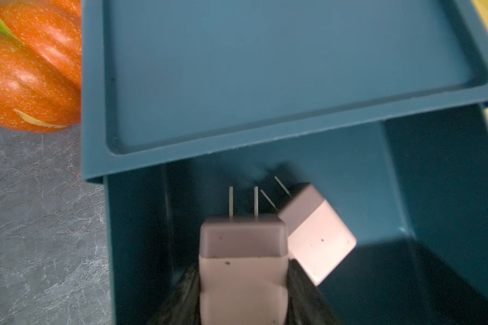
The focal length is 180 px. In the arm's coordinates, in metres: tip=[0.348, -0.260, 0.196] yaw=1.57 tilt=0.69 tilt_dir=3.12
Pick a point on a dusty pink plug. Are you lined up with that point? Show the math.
Dusty pink plug: at (244, 265)
Spot straight below the gripper: (243, 267)
Gap right in the picture ≈ 0.000 m
Gap up in the picture ≈ 0.007 m
Picture right, in the arm's axes = (cos(yaw), sin(yaw)) = (cos(1.57), sin(1.57)) = (0.001, 1.000)
Picture up, in the arm's axes = (-sin(yaw), cos(yaw)) = (-1.000, 0.001)
Move = gap right × picture right + gap up × picture up = 0.000 × (0.001, 1.000) + 0.007 × (-1.000, 0.001) = (-0.007, 0.000) m
Goal = tip + move = (0.348, -0.260) + (-0.007, 0.000) = (0.341, -0.260) m
Distance to move = √((-0.007)² + 0.000²) = 0.007 m
Lined up (within 0.02 m)? 0.007 < 0.02, so yes
